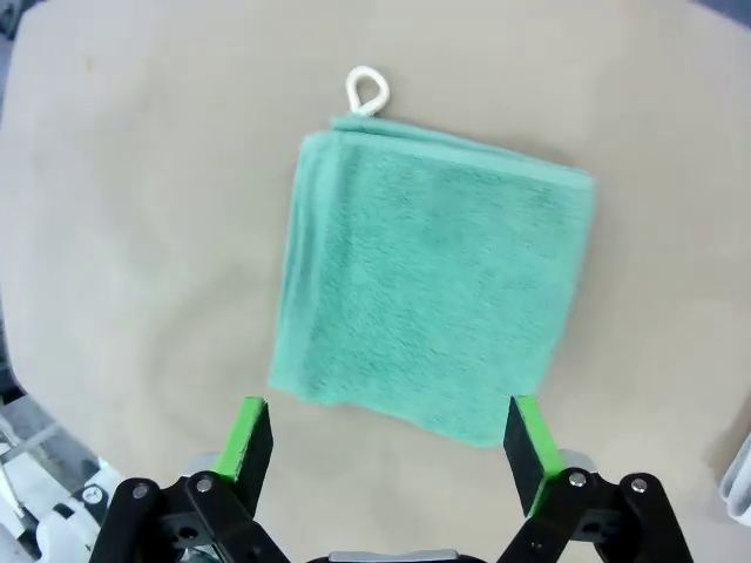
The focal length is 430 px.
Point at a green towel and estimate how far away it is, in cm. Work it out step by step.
Position in the image: (434, 286)
Edge pixels: (289, 227), (572, 302)
Apparent size = sqrt((572 - 289)^2 + (302 - 227)^2) = 293 px
Physical size: about 17.9 cm
Depth = focal length * physical size / apparent size = 430 * 17.9 / 293 = 26.3 cm
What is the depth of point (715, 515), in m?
0.229
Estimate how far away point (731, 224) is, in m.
0.192
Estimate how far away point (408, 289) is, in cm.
25.9
